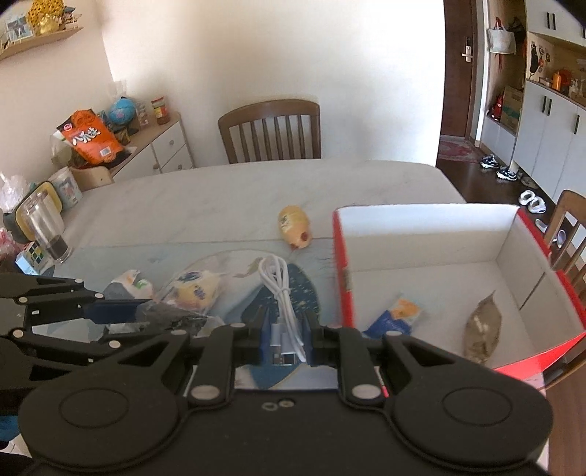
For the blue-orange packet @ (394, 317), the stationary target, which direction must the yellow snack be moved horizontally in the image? right
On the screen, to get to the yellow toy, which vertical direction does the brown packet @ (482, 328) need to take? up
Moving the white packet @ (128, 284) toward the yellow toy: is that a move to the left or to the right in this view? right
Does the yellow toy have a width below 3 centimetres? no
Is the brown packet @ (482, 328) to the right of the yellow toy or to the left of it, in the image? right
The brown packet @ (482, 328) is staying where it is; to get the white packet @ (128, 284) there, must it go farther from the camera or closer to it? closer
